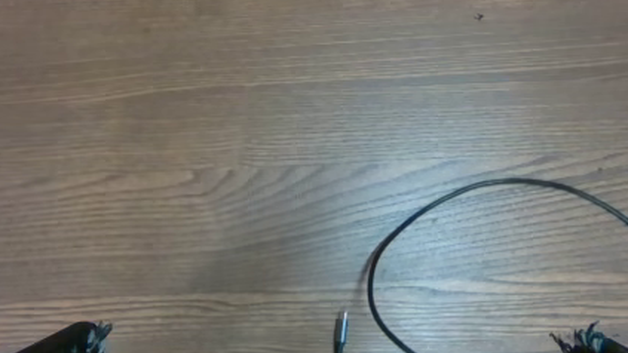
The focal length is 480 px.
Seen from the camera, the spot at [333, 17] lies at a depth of 52.8 centimetres.
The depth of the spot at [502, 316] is 45.3 centimetres.
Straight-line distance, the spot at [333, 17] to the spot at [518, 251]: 31.4 centimetres.
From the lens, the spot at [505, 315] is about 45.3 centimetres away.
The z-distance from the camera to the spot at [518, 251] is 46.5 centimetres.
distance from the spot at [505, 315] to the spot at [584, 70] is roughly 27.5 centimetres
